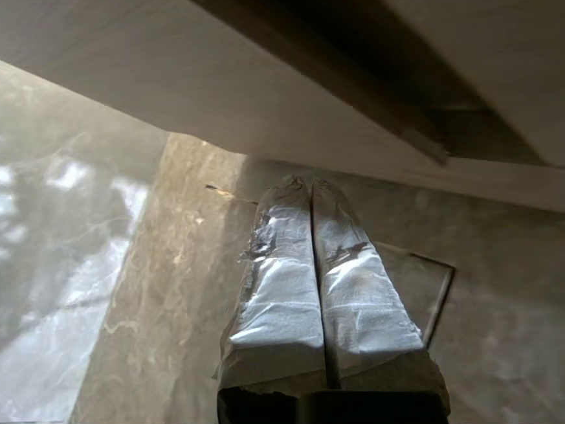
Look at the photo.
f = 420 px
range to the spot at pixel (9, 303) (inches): 19.6
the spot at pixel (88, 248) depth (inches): 21.2
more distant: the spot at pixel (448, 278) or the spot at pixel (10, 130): spot at pixel (10, 130)
